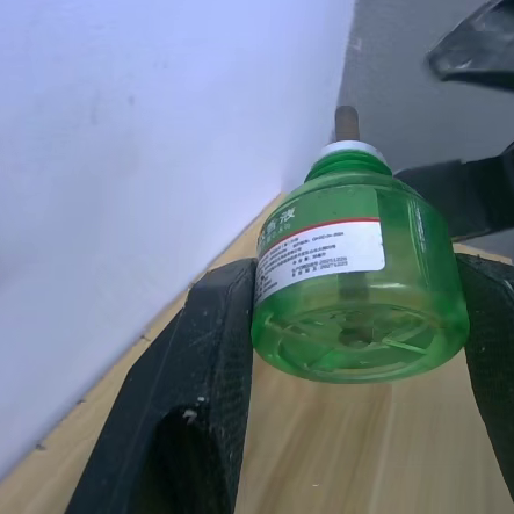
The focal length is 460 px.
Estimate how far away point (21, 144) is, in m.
0.21
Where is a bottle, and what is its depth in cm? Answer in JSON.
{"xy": [360, 302], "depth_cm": 7.4}
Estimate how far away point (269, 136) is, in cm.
50.7
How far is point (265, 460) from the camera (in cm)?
28.0
